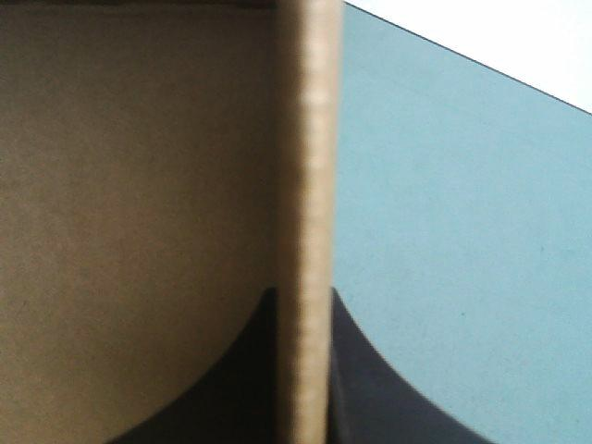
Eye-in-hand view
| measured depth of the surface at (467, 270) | 0.352 m |
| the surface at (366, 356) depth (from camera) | 0.086 m |
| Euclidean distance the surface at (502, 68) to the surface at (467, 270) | 0.185 m |
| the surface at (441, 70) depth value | 0.401 m |
